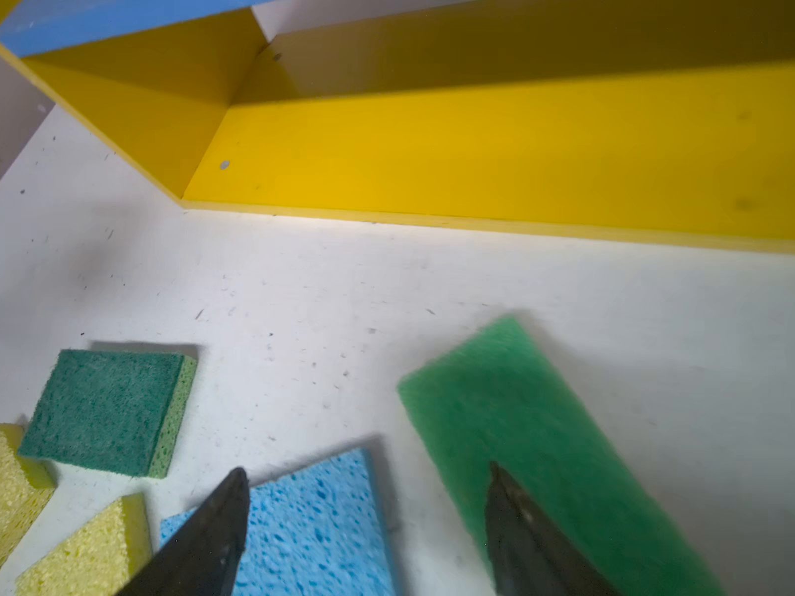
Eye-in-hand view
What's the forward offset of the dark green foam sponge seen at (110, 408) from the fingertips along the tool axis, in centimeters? The dark green foam sponge seen at (110, 408) is 10.1 centimeters ahead.
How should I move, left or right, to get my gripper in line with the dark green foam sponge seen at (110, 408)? Hmm, left.
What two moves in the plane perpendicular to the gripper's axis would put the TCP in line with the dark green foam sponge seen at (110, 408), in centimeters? To center the dark green foam sponge seen at (110, 408) on the tool axis, the gripper moves 17.0 centimeters left and 7.2 centimeters down.
